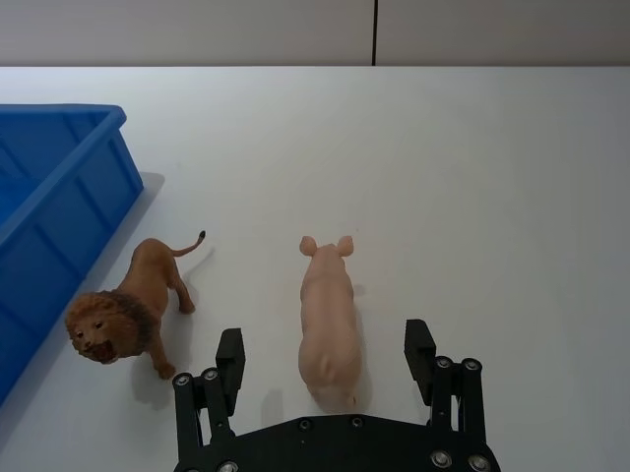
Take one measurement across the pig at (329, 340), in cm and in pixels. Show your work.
Real size ≈ 8.1 cm
Edge pixels: (329, 244), (329, 398)
Size in pixels = 398 − 244 = 154 px
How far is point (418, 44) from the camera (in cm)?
46.2
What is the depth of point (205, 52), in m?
0.510
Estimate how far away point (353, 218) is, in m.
0.297
